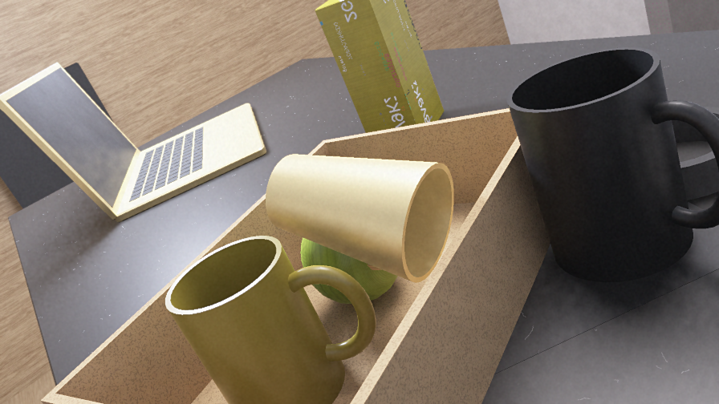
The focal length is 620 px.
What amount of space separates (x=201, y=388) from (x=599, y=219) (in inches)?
10.75

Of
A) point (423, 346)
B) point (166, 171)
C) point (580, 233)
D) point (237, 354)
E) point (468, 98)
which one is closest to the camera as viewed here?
point (423, 346)

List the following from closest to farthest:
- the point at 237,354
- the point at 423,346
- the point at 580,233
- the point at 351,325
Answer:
the point at 423,346
the point at 237,354
the point at 580,233
the point at 351,325

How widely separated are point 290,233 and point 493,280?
0.665 ft

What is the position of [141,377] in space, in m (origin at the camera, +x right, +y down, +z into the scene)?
(-0.133, 0.107, 0.377)

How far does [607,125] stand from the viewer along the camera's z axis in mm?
310

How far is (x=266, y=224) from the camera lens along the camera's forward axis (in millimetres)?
472

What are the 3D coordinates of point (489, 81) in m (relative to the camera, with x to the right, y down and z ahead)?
(0.158, -0.147, 0.753)

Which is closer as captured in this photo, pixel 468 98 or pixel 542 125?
pixel 542 125

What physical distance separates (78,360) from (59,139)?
40.5cm

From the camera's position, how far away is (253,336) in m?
0.32

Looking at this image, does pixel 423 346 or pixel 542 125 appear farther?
pixel 542 125

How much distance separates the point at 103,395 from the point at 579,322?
27.3 centimetres

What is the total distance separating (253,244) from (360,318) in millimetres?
80

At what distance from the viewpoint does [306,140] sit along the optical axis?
830 millimetres

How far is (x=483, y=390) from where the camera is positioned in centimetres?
31.7

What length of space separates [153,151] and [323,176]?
0.82m

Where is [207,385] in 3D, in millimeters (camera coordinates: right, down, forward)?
(-102, 124, 415)

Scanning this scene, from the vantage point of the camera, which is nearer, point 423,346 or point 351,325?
point 423,346

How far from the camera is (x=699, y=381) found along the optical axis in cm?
27.7

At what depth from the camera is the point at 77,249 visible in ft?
2.63

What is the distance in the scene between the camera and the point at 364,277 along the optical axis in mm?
393

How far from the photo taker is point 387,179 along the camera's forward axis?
0.32 meters
